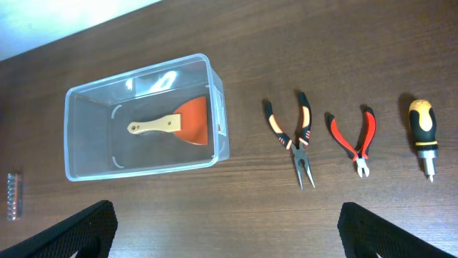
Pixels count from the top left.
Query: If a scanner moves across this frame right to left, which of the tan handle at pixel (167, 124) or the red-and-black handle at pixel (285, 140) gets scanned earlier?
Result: The red-and-black handle
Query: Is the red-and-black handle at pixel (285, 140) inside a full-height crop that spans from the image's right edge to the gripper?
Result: Yes
